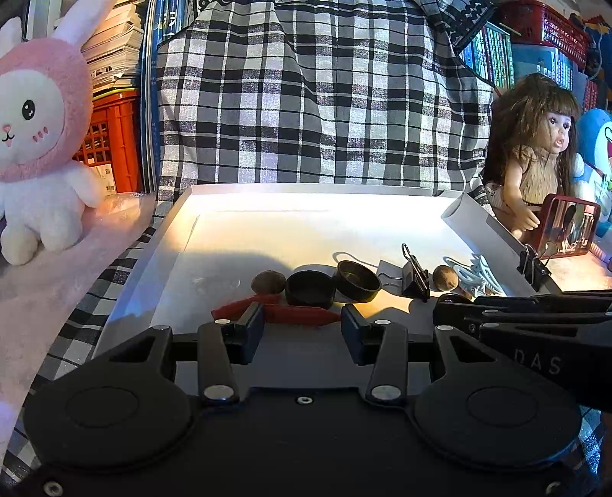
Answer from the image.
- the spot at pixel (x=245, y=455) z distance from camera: 4.1cm
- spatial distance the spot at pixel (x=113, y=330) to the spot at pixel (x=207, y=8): 32.5cm
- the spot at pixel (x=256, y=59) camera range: 25.0cm
